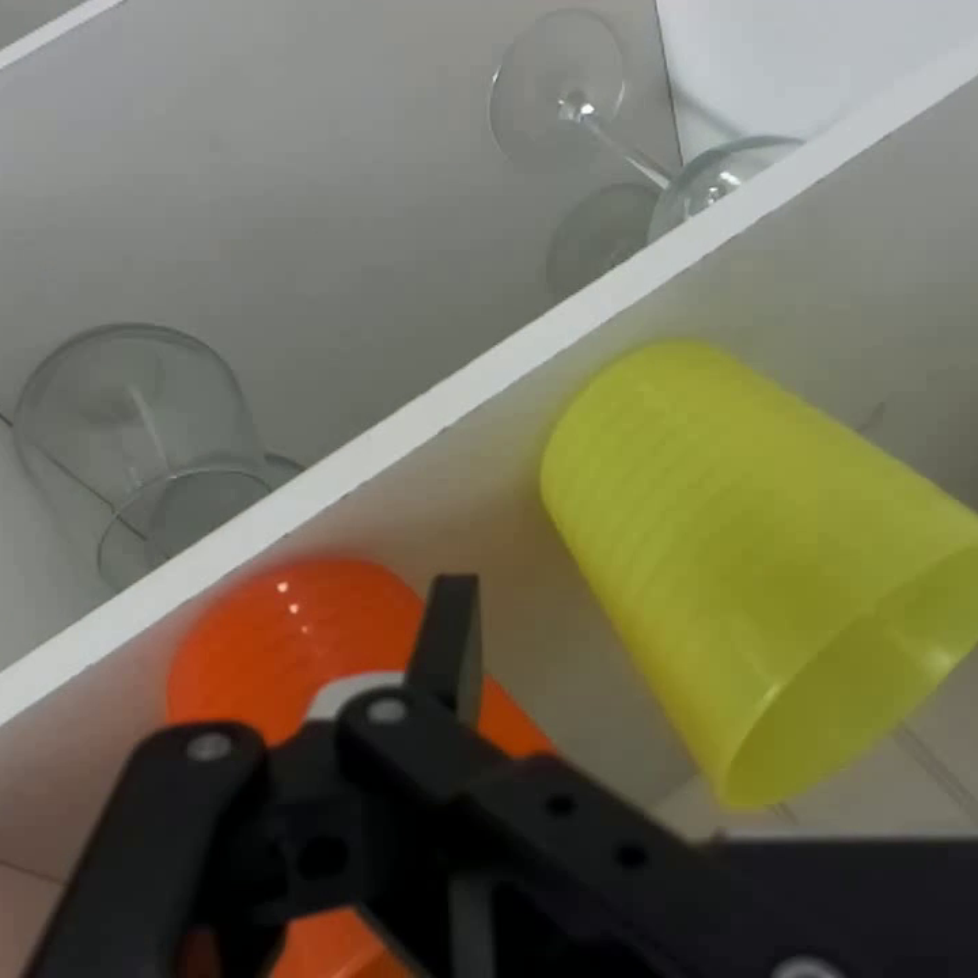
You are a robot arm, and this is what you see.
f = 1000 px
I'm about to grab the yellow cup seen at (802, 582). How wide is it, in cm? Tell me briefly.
The estimated width of the yellow cup seen at (802, 582) is 6.5cm.

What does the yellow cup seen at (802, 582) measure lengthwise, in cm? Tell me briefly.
The overall length of the yellow cup seen at (802, 582) works out to 10.0cm.

